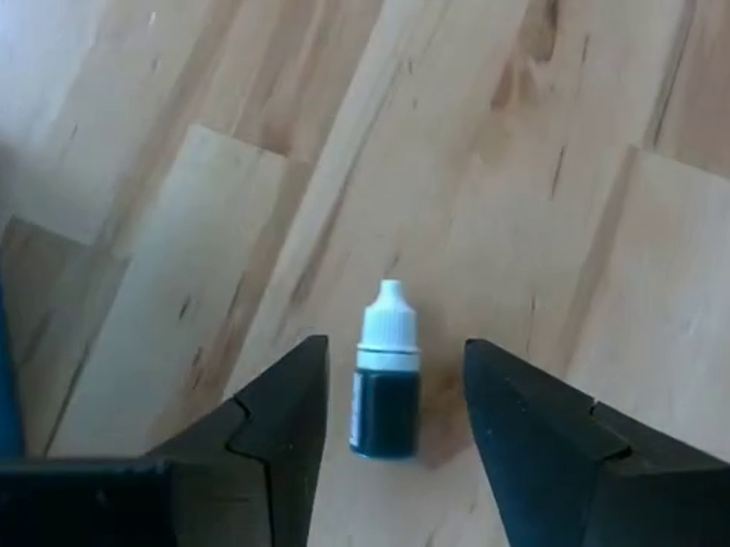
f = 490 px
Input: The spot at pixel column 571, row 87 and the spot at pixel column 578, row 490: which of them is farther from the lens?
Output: The spot at pixel column 571, row 87.
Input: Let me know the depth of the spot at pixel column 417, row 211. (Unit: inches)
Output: Approximately 6.1 inches.
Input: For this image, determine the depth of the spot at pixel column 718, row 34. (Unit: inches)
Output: Approximately 6.2 inches.
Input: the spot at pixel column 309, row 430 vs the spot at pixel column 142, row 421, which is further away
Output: The spot at pixel column 142, row 421.
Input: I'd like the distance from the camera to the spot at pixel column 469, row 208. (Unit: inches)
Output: Approximately 6.1 inches.
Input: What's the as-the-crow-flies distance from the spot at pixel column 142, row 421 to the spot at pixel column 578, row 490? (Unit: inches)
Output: Approximately 5.2 inches.
